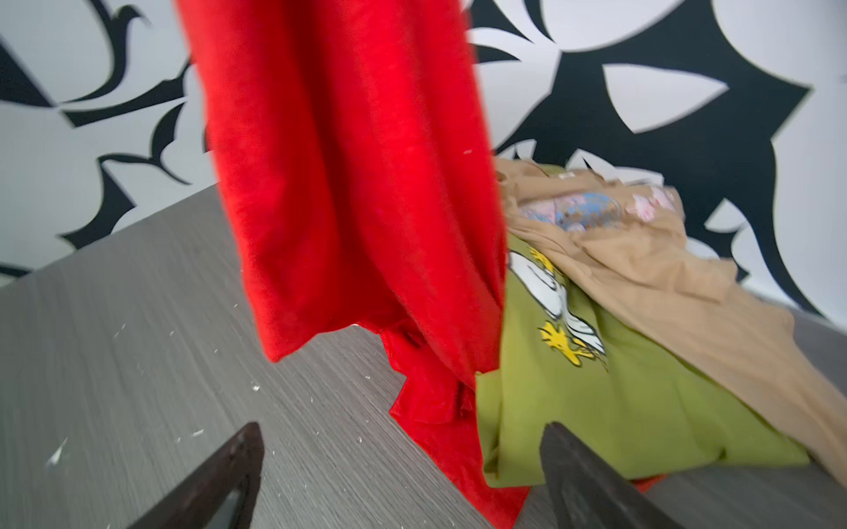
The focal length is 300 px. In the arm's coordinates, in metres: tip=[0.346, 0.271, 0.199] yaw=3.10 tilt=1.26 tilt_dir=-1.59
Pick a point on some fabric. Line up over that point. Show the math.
Fabric: pixel (583, 373)
Spot straight below the gripper: (415, 524)
Gap right in the picture: about 0.121 m
Gap up in the picture: about 0.066 m
Picture right, in the arm's axes = (cos(yaw), sin(yaw)) = (cos(3.10), sin(3.10)) = (-0.999, 0.042)
Picture up, in the arm's axes = (-sin(yaw), cos(yaw)) = (-0.042, -0.999)
Move = gap right * picture right + gap up * picture up = 0.121 * (-0.999, 0.042) + 0.066 * (-0.042, -0.999) = (-0.124, -0.061) m
Target = tip + move = (0.346, 0.271) + (-0.124, -0.061) = (0.222, 0.210) m
Distance to move = sqrt((-0.124)^2 + (-0.061)^2) = 0.138 m
Lined up already (within 0.02 m)? 0.138 >= 0.02, so no
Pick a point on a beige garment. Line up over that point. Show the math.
Beige garment: pixel (675, 294)
Spot straight below the gripper: (415, 524)
Gap right in the picture: about 0.243 m
Gap up in the picture: about 0.143 m
Picture right, in the arm's axes = (cos(yaw), sin(yaw)) = (cos(3.10), sin(3.10)) = (-0.999, 0.042)
Picture up, in the arm's axes = (-sin(yaw), cos(yaw)) = (-0.042, -0.999)
Move = gap right * picture right + gap up * picture up = 0.243 * (-0.999, 0.042) + 0.143 * (-0.042, -0.999) = (-0.249, -0.133) m
Target = tip + move = (0.346, 0.271) + (-0.249, -0.133) = (0.097, 0.138) m
Distance to move = sqrt((-0.249)^2 + (-0.133)^2) = 0.282 m
Lined up already (within 0.02 m)? 0.282 >= 0.02, so no
